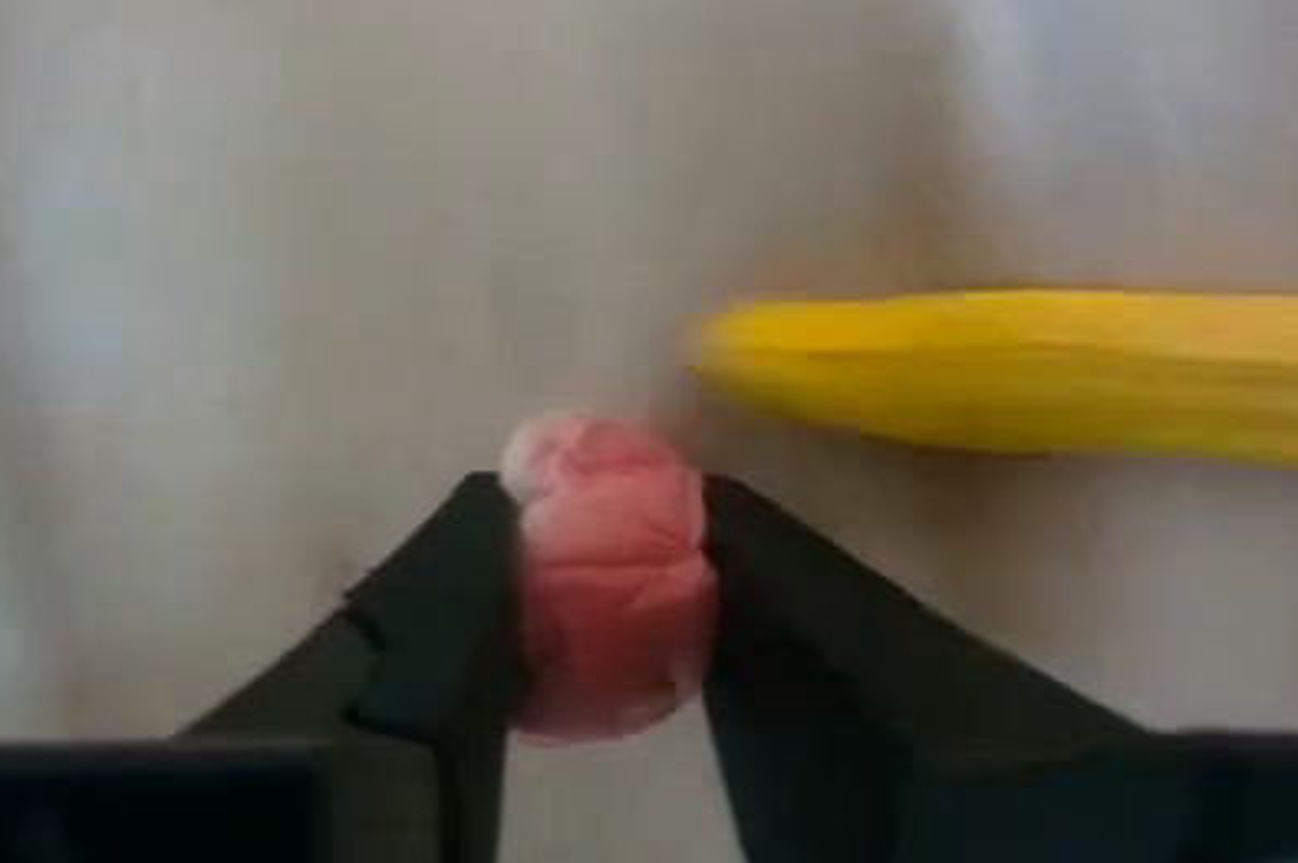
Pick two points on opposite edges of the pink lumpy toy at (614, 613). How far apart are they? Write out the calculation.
Real span: about 2.7 cm
Edges: (601, 419), (622, 731)
Span in pixels = sqrt((622 - 601)^2 + (731 - 419)^2) = 313 px
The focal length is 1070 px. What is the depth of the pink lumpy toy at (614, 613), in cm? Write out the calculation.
Distance from the camera = focal length * real span / span in pixels = 1070 * 2.7 / 313 = 9.2 cm
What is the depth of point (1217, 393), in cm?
8.8
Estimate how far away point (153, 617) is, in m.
0.13
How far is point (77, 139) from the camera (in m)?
0.12
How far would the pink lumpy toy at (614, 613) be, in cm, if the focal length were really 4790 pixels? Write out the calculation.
Distance from the camera = focal length * real span / span in pixels = 4790 * 2.7 / 313 = 41.3 cm
